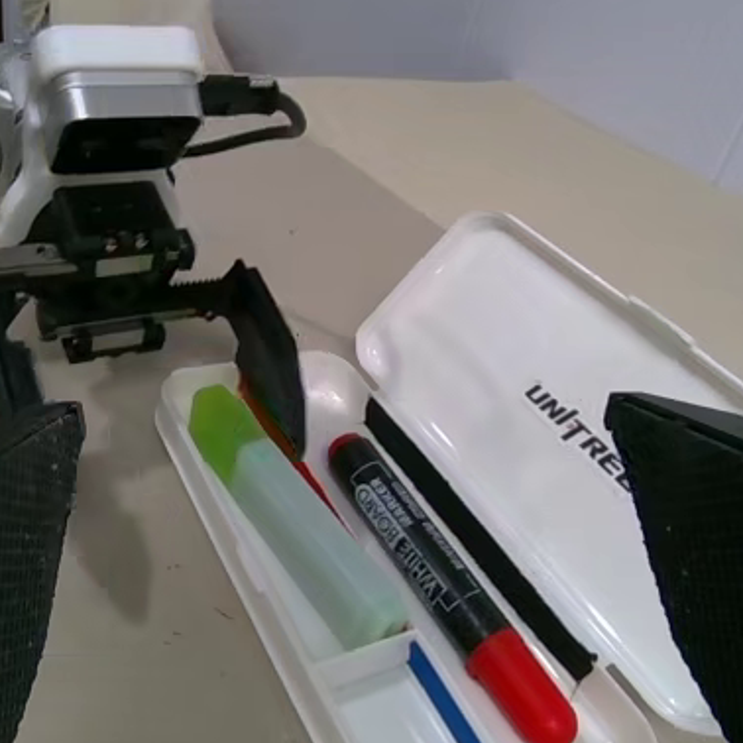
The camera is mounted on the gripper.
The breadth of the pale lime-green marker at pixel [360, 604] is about 25 mm.
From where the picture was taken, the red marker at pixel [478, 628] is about 260 mm away.
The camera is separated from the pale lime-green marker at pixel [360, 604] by 262 mm.
